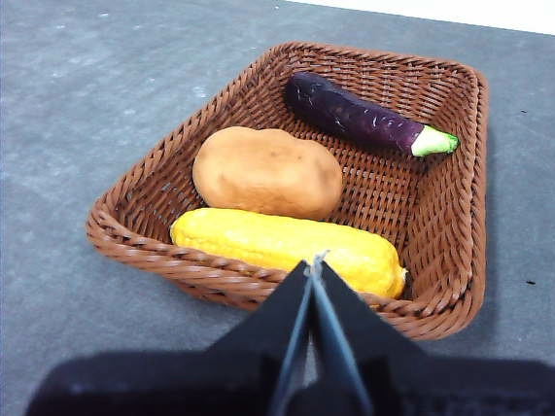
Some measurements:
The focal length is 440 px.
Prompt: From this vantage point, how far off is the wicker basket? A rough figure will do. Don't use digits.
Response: Two hundred forty-six millimetres

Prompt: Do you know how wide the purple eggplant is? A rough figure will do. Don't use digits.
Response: Thirty-six millimetres

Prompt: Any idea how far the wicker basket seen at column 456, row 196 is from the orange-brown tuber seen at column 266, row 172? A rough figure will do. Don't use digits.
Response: One hundred seven millimetres

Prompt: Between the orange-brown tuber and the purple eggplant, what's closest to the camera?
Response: The orange-brown tuber

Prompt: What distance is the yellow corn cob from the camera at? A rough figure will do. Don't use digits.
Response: Two hundred twenty-one millimetres

